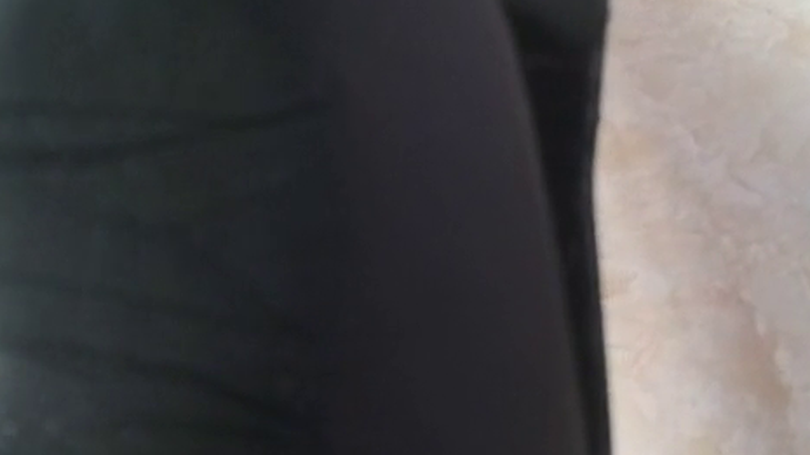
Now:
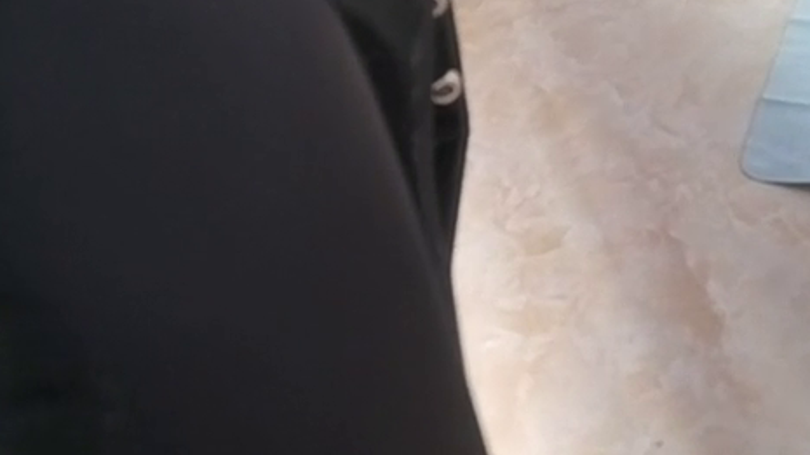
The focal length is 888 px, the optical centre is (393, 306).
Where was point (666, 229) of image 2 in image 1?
[736, 289]
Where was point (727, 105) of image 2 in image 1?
[806, 166]
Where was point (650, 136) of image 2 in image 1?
[725, 189]
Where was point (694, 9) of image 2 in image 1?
[776, 61]
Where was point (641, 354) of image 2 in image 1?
[704, 419]
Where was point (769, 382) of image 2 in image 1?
out of view
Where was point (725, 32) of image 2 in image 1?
[807, 89]
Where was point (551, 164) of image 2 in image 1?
[619, 206]
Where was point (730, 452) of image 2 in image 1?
out of view
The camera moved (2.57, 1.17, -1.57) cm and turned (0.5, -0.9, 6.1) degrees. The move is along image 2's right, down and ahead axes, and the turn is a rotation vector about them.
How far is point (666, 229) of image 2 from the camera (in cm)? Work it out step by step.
In image 1: (736, 289)
Lens distortion: too large to triangulate
Depth ≈ 32.0 cm
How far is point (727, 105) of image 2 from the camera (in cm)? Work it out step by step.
In image 1: (806, 166)
Lens distortion: too large to triangulate
Depth ≈ 34.0 cm
